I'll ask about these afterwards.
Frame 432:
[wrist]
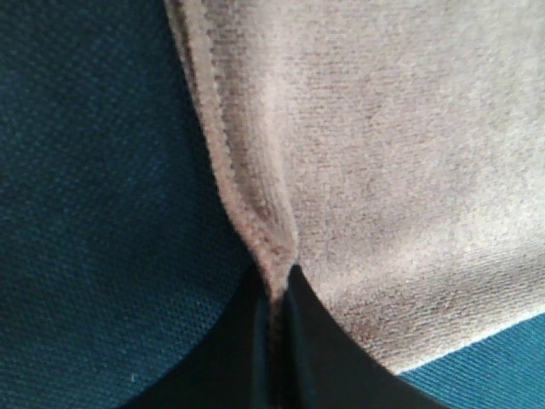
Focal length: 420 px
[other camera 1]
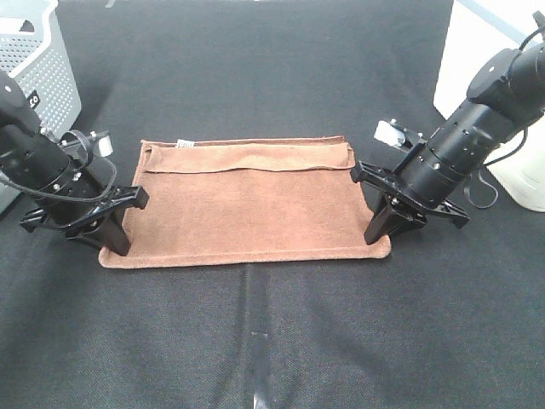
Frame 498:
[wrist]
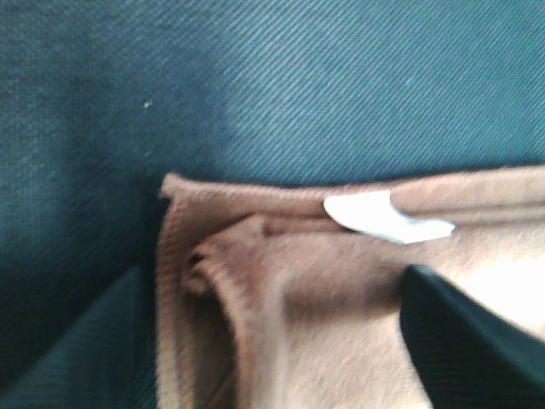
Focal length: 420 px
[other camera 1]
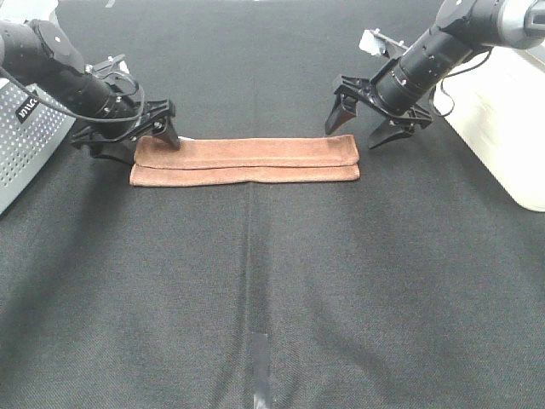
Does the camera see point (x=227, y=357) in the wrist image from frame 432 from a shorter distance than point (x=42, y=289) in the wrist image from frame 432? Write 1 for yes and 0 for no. 1
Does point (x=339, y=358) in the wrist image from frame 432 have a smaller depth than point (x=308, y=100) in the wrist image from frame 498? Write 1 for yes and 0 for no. 1
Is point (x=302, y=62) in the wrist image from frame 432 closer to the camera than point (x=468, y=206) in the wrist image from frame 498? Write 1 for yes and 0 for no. 1
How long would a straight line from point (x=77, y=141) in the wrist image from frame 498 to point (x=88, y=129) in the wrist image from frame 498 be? 4 mm
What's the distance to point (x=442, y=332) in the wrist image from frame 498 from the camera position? 93 mm
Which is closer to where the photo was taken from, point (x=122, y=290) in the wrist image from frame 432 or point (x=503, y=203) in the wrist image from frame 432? Point (x=122, y=290) in the wrist image from frame 432
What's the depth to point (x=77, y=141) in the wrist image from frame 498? 103 mm
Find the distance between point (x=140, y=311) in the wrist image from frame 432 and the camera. 111 mm
